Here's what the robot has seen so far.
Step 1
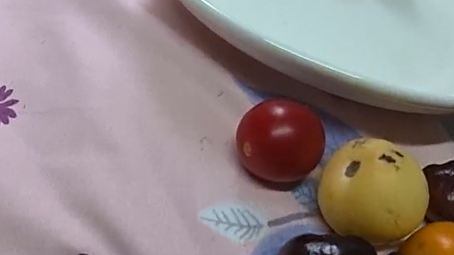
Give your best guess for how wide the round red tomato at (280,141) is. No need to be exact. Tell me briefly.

3 centimeters

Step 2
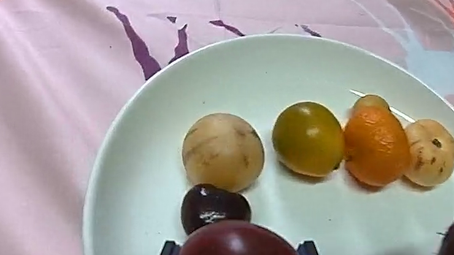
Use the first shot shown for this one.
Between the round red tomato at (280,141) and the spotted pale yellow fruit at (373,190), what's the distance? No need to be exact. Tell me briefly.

roughly 4 centimeters

